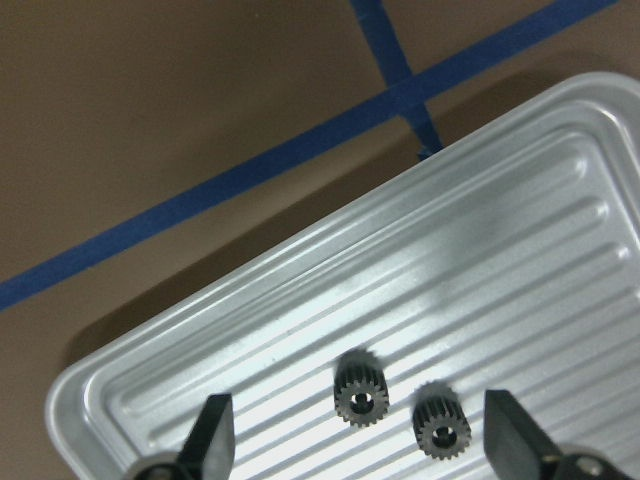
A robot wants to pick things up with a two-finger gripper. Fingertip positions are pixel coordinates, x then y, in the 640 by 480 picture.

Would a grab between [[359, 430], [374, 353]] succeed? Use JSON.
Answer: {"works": true}

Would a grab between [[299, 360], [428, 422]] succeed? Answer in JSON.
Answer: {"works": false, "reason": "blocked"}

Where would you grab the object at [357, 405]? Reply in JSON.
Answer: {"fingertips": [[306, 396], [414, 388]]}

